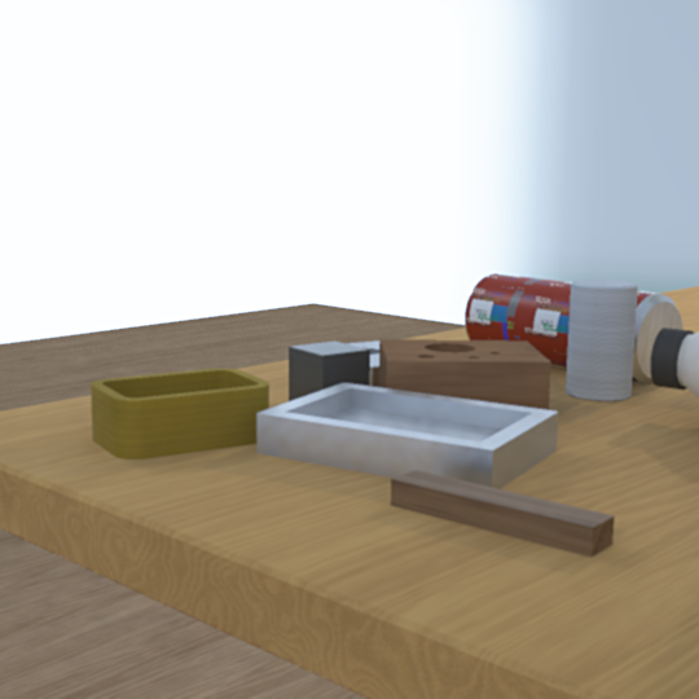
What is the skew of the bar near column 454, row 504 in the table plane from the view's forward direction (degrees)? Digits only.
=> 52
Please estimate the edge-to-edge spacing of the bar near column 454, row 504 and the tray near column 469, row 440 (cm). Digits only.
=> 1.6
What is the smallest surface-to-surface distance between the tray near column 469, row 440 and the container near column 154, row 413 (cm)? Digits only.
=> 0.8
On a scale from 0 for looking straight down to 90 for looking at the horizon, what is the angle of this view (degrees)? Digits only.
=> 80
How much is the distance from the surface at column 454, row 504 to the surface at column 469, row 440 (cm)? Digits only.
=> 4.8
